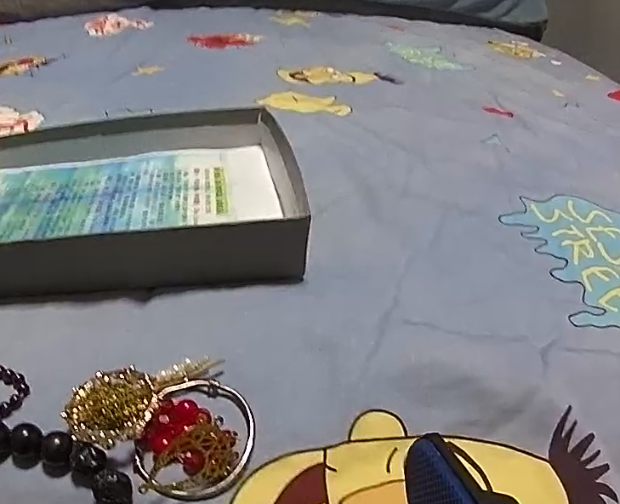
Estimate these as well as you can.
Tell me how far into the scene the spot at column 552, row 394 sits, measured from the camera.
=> 21.1 cm.
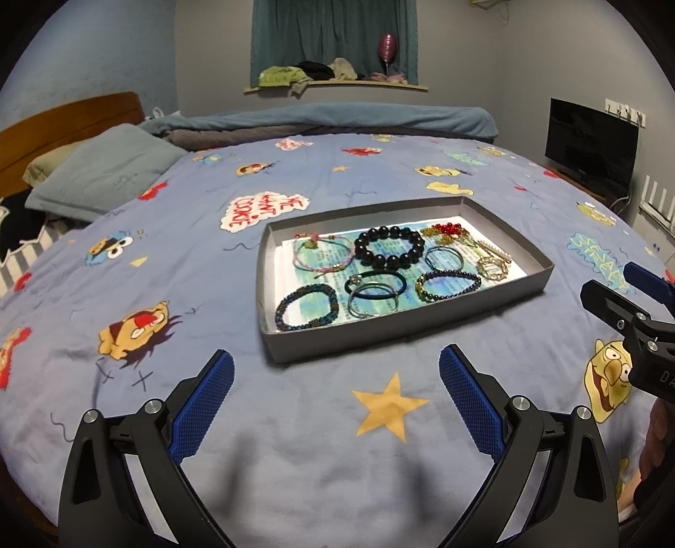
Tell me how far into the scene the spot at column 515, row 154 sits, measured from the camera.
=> 85.2 cm.
